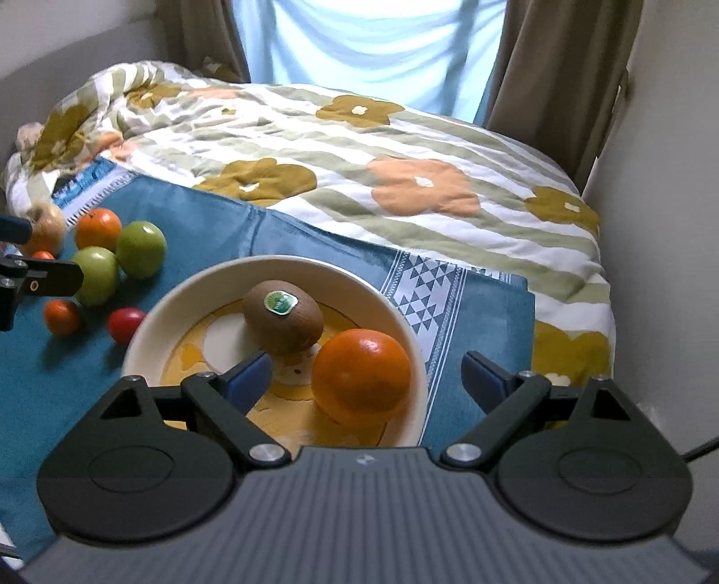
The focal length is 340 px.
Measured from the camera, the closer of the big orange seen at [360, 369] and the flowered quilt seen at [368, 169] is the big orange.
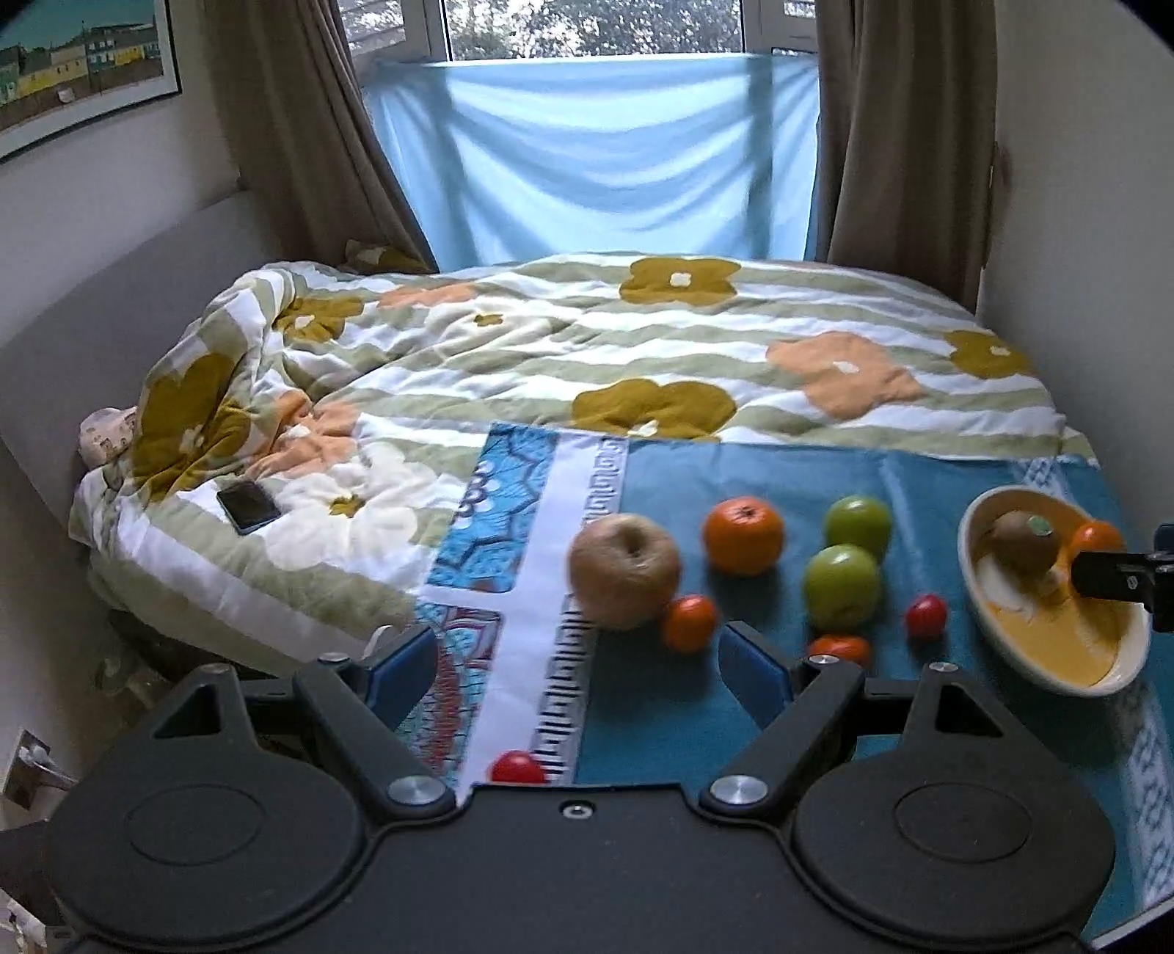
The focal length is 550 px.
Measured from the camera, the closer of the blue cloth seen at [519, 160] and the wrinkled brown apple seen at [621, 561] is the wrinkled brown apple.
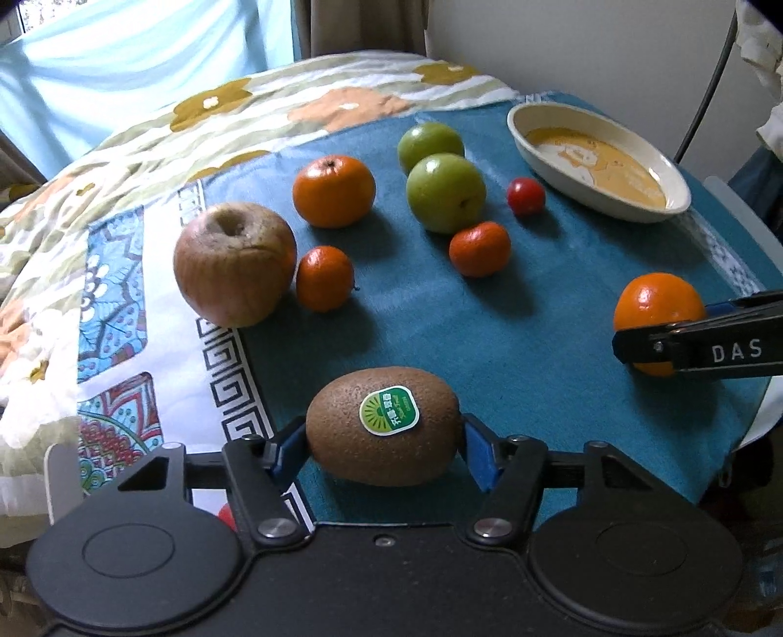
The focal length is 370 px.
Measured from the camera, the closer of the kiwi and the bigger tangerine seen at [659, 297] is the kiwi.
